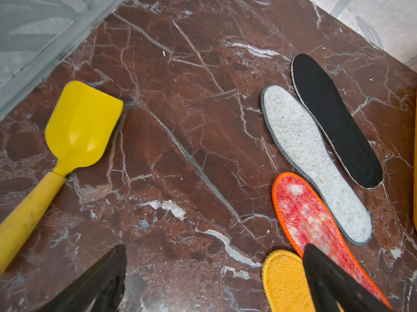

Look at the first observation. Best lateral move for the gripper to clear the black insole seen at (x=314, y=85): left.
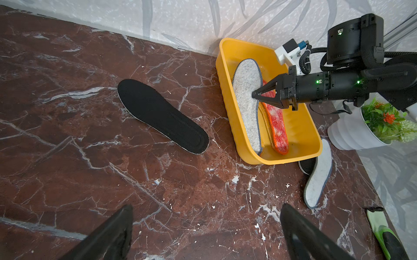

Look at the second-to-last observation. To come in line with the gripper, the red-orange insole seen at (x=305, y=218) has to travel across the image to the left.
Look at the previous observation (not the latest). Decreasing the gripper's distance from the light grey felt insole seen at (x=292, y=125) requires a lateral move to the right.
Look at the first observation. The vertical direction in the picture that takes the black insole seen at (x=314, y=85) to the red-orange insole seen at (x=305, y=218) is down.
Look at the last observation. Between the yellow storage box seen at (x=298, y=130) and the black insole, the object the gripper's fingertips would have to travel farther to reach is the yellow storage box.
